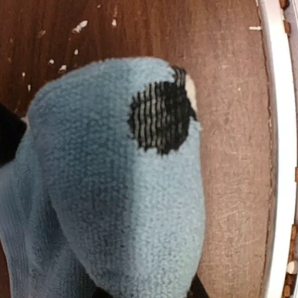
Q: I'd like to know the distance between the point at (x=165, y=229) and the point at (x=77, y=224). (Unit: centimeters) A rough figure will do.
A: About 2 centimeters.
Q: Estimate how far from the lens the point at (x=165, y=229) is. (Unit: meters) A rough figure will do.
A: Looks like 0.06 meters.
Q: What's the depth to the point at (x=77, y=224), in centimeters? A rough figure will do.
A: Looks like 7 centimeters.
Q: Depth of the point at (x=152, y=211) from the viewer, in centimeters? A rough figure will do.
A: Roughly 6 centimeters.
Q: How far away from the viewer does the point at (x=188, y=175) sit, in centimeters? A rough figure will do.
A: The depth is 6 centimeters.
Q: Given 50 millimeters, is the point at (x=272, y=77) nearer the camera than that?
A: nope
